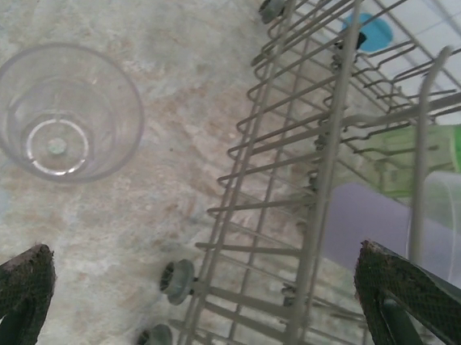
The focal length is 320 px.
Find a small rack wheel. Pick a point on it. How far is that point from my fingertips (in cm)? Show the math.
Where the fingertips would meet: pixel (205, 261), depth ~ 9.6 cm
Small rack wheel: pixel (175, 283), depth ~ 24.9 cm
Ahead = object depth - fingertip depth = 24.9 - 9.6 = 15.3 cm
Right of the fingertips ~ -2.1 cm
Down from the fingertips ~ 7.1 cm
Total distance = sqrt(ahead**2 + right**2 + down**2) = sqrt(15.3**2 + (-2.1)**2 + 7.1**2) = 17.0 cm
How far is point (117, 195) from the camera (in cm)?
26.9
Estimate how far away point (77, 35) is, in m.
0.284
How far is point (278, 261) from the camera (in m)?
0.335
